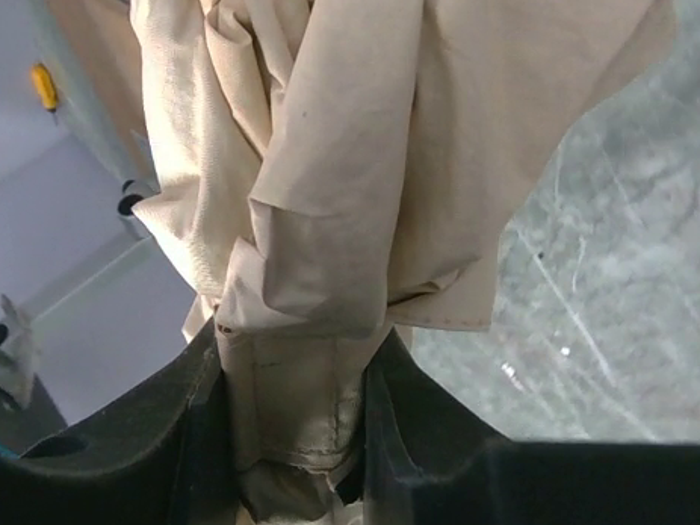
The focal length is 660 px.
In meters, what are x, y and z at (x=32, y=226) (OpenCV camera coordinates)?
(-0.461, -0.053, 0.937)

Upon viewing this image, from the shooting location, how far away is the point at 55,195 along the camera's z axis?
37.53 inches

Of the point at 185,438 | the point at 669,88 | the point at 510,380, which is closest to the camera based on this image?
the point at 185,438

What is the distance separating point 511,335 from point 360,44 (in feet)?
1.232

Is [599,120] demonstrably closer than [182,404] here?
No

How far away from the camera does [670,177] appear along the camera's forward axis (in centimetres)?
25.0

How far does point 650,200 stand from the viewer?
0.871 ft

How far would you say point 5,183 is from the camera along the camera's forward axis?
0.939 metres

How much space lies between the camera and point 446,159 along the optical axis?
0.090 metres

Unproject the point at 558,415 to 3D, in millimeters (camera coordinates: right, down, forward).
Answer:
(146, 107, 470)

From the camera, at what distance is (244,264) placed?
9.2 cm

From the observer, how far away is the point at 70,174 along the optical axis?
96.2 centimetres

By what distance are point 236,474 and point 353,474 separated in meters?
0.019

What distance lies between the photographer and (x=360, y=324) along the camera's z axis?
9.5 cm

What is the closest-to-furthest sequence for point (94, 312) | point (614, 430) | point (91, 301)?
point (614, 430), point (91, 301), point (94, 312)

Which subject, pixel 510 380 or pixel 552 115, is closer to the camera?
pixel 552 115

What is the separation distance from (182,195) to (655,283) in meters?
0.256

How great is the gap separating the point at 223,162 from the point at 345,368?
36 millimetres

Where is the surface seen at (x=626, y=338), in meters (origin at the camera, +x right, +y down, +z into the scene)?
(0.144, 0.039, 0.347)

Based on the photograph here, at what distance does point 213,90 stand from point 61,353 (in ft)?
2.973

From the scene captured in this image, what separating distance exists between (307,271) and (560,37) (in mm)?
47

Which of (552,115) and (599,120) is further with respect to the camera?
(599,120)

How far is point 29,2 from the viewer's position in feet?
2.157
